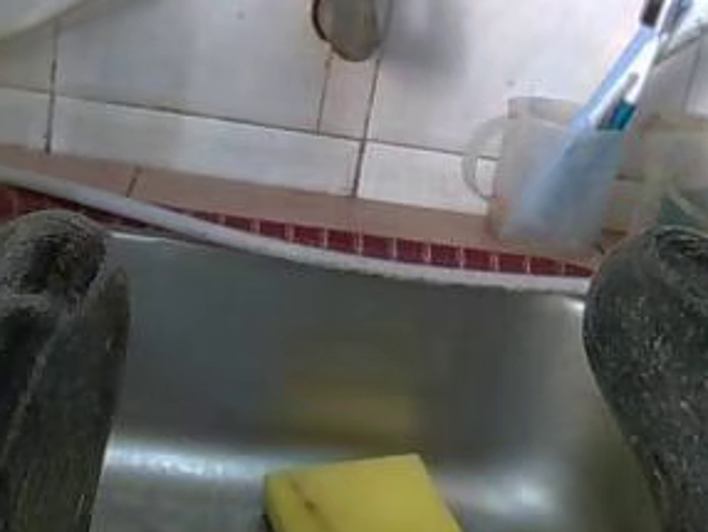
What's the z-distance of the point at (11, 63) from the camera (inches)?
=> around 22.6 inches
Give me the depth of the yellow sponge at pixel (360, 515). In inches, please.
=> around 21.4 inches
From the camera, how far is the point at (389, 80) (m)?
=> around 0.600 meters
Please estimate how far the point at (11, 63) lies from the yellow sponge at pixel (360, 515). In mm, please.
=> around 330 millimeters
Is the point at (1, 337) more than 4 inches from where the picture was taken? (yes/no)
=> no
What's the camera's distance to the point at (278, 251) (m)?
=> around 0.535 meters
